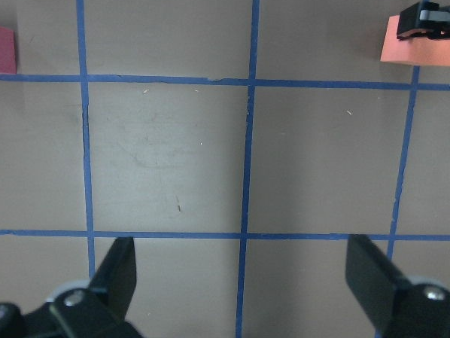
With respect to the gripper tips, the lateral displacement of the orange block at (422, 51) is 24 cm right.
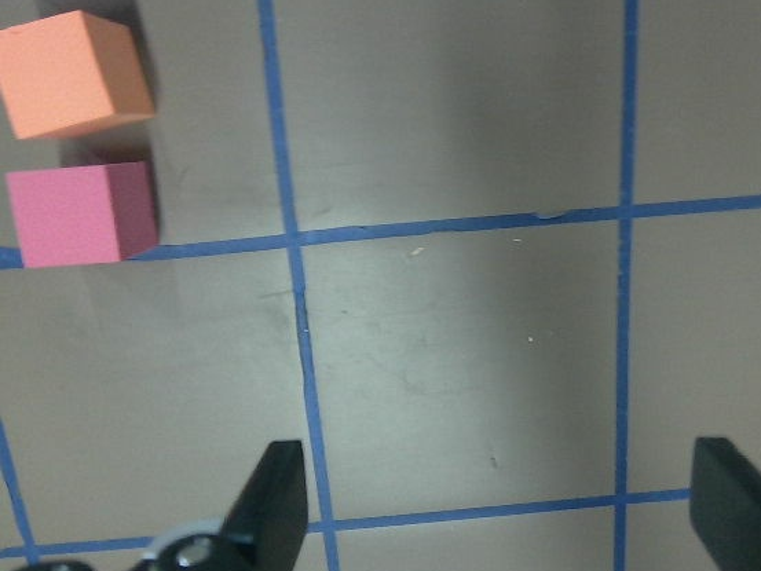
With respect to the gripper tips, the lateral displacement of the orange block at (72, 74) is 23 cm left.
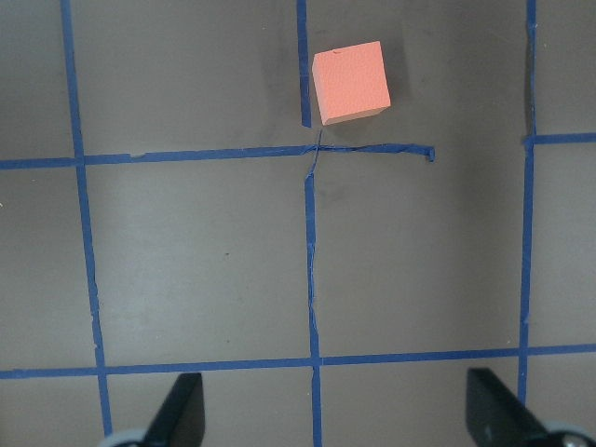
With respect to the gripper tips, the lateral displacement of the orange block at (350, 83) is 3 cm right.
